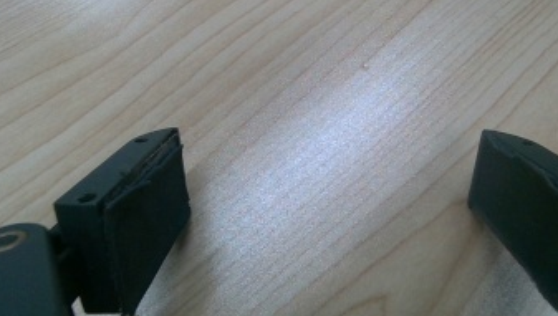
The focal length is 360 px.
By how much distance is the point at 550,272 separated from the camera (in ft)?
0.214

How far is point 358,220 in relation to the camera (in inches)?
3.91

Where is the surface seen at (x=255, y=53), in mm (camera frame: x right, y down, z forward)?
(-8, -36, 125)

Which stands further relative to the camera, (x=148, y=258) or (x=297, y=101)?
(x=297, y=101)

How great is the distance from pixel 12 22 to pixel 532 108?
183mm

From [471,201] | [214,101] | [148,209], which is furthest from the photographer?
[214,101]

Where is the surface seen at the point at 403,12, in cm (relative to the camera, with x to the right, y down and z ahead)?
(4.7, -5.4, 13.0)

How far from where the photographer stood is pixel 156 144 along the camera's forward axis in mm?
82

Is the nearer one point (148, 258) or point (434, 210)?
point (148, 258)

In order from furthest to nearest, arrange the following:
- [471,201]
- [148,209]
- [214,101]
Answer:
[214,101], [471,201], [148,209]

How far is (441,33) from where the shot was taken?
12.5 centimetres

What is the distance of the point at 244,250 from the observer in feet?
0.320

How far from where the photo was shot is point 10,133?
11.6 cm

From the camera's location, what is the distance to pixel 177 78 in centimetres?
12.2

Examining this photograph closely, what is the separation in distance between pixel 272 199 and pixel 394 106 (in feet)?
0.163

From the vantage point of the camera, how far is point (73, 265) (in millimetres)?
65

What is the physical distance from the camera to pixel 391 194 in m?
0.102

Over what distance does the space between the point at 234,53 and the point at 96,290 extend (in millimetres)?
85

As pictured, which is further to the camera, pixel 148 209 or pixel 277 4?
pixel 277 4

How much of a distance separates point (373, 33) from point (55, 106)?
10.9 centimetres

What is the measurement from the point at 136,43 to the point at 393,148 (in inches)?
3.72

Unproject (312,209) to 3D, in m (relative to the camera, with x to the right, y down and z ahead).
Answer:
(0.010, 0.014, 0.101)
